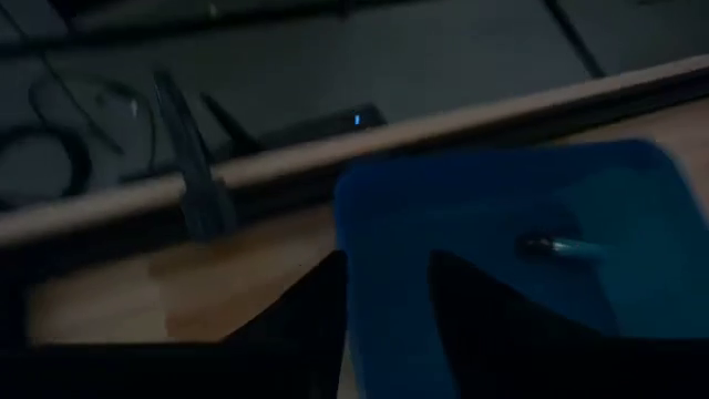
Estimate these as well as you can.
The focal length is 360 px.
I need to know if the spot at (618, 87) is closer than 14 cm to the camera.
Answer: No.
Taking depth into account, what's the distance between the spot at (273, 270) and the spot at (424, 369)?
Answer: approx 10.0 cm
What's nearer the camera in this picture, the spot at (273, 270) or the spot at (657, 75)?
Answer: The spot at (273, 270) is in front.
In this image, which is closer: the spot at (202, 316) or the spot at (550, 222)?
Answer: Going with the spot at (202, 316).
